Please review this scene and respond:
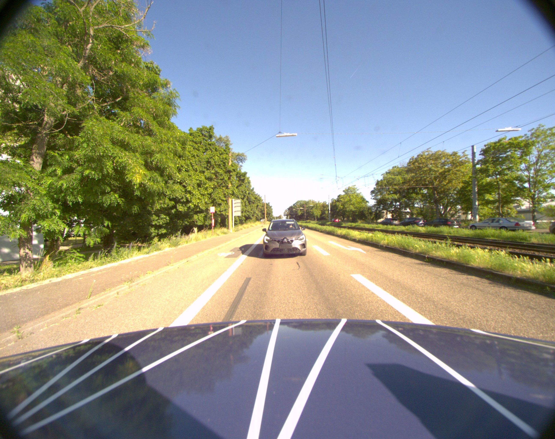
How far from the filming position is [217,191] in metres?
25.3

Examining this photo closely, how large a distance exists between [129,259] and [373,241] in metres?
12.1

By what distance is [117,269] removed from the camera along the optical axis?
7073 millimetres

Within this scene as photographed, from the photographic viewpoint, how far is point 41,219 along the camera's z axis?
5.81 metres

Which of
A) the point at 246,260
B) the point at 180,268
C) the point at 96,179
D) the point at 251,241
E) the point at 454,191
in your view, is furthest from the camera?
the point at 454,191

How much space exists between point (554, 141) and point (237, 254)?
4026 cm

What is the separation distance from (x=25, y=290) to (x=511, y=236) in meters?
20.8

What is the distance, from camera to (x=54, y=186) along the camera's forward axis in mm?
5718

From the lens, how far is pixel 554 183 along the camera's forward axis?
23.7m

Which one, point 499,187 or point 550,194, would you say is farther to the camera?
point 499,187

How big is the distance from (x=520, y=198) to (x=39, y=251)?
5444cm

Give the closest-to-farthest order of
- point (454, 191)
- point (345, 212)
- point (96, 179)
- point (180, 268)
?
point (96, 179) < point (180, 268) < point (454, 191) < point (345, 212)

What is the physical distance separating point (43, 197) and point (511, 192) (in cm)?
4522

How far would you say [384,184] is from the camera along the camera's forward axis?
138 ft

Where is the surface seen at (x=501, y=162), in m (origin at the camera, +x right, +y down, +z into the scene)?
(27.13, -7.15, 23.69)

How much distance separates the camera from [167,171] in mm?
7026

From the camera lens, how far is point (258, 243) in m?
14.4

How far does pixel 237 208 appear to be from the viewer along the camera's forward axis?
30451 millimetres

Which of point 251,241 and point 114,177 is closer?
point 114,177

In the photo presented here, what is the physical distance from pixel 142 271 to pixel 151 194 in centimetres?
271

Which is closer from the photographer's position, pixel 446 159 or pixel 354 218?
pixel 446 159

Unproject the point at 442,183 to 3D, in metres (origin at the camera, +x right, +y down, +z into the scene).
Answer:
(28.10, -6.49, 33.43)

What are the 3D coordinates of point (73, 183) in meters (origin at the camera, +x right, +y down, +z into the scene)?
(-6.32, -1.18, 6.02)
